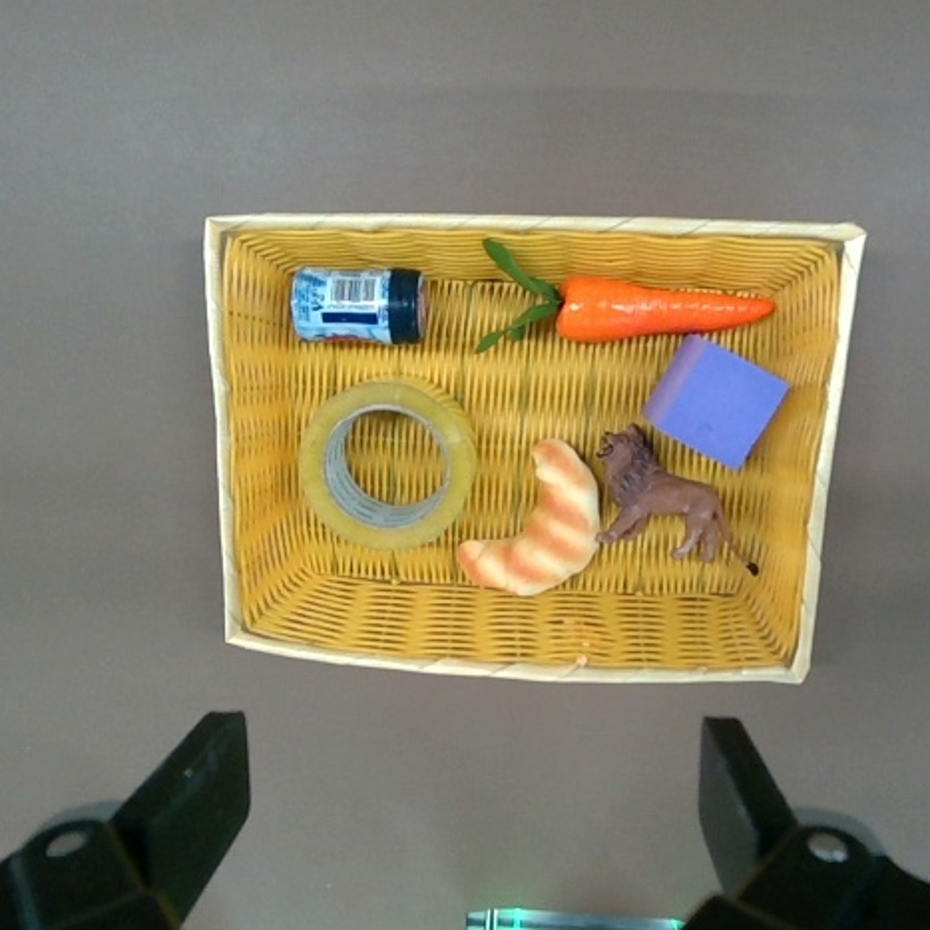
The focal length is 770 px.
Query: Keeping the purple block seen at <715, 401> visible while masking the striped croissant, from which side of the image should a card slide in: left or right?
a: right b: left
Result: b
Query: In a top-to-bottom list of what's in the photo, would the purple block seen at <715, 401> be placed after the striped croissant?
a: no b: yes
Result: a
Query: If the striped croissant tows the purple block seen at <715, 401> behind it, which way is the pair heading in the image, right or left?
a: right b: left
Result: b
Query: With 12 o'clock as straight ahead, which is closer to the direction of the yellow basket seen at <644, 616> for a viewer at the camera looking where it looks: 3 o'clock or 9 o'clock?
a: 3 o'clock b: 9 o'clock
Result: a
